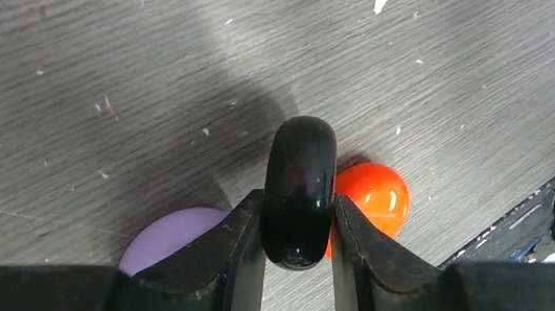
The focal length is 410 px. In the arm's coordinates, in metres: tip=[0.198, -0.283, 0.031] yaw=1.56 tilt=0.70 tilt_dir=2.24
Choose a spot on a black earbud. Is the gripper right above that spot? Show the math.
Black earbud: pixel (297, 210)
Where the gripper would land: (272, 176)
Gap right in the image ~ -0.016 m, ignoring height (the point only appears right of the landing spot because of the viewpoint)
Gap up in the image ~ 0.016 m, ignoring height (the point only appears below the landing spot because of the viewpoint)
Image right, in the arm's axes = (cos(yaw), sin(yaw)) = (cos(1.56), sin(1.56)) = (0.011, 1.000)
Image up, in the arm's axes = (-sin(yaw), cos(yaw)) = (-1.000, 0.011)
Move = gap right * image right + gap up * image up = -0.016 * (0.011, 1.000) + 0.016 * (-1.000, 0.011) = (-0.016, -0.016) m
Goal = tip + move = (0.198, -0.283) + (-0.016, -0.016) = (0.182, -0.299) m
Length of the move = sqrt((-0.016)**2 + (-0.016)**2) = 0.023 m
Lined up (within 0.02 m)? 0.023 >= 0.02, so no
